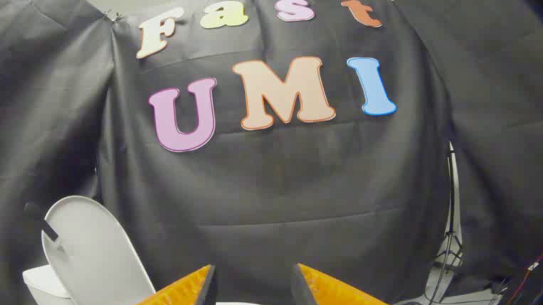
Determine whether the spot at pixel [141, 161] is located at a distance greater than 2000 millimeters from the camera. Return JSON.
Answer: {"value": false}
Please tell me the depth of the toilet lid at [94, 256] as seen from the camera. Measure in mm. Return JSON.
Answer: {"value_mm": 406}
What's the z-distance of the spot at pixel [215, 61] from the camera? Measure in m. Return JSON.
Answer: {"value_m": 0.881}
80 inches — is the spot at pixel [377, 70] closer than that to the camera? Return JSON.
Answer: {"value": true}
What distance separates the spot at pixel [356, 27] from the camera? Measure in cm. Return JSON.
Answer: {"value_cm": 100.3}
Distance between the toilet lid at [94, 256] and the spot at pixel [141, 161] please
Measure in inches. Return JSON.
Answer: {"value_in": 19.4}
